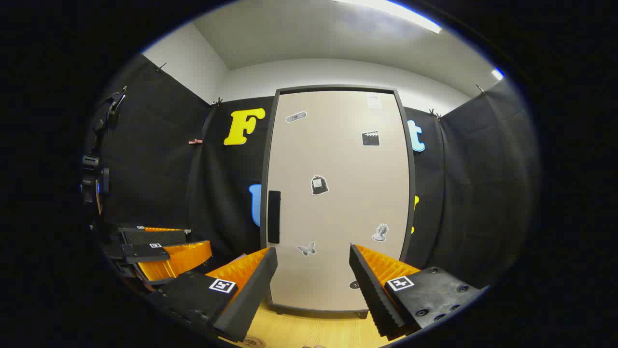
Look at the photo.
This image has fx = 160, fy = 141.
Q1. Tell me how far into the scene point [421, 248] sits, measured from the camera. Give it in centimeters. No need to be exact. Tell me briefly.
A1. 76 cm, roughly.

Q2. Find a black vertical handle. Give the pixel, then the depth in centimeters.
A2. [274, 216], 36 cm

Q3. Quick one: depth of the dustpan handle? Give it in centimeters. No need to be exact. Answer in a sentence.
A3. The camera can't see the dustpan handle from here.

